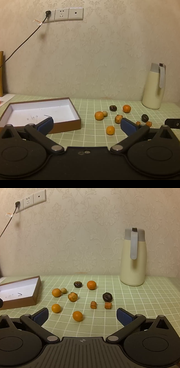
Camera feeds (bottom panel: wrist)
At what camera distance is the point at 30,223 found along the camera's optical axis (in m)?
0.524

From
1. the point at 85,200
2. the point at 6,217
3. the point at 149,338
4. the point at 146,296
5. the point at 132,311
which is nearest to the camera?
the point at 149,338

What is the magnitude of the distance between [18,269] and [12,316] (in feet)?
1.651

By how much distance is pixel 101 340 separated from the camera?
0.181 feet

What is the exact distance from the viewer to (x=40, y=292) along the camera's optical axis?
1.552 ft

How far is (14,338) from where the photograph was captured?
43 mm

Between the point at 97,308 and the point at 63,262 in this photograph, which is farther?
the point at 63,262

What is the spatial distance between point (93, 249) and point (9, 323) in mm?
559

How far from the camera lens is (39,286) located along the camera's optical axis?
1.671 ft

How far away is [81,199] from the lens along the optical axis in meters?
0.448

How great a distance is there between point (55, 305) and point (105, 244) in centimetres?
40.8

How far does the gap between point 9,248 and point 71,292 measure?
2.174ft

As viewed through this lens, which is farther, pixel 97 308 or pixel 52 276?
pixel 52 276

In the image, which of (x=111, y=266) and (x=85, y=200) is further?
(x=111, y=266)

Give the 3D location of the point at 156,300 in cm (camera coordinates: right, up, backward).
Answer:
(29.0, -9.0, -37.5)

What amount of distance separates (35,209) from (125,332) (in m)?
0.728

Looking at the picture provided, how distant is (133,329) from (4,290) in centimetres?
72.0

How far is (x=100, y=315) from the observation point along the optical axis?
33.3cm

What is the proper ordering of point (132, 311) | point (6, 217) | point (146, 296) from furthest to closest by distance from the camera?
point (6, 217)
point (146, 296)
point (132, 311)

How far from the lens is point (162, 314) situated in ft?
0.986

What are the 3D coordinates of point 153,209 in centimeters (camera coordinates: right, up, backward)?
(36.8, 39.6, -41.2)

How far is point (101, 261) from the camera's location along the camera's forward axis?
598 millimetres

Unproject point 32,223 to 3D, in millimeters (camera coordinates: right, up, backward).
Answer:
(-363, 356, -526)
